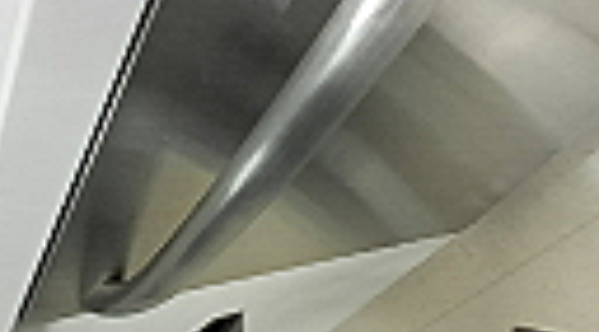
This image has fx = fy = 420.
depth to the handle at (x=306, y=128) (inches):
6.3
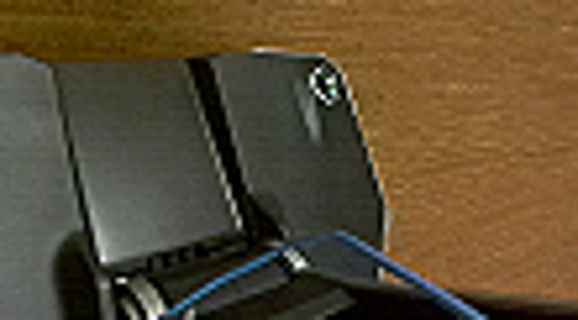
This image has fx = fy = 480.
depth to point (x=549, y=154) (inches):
59.1
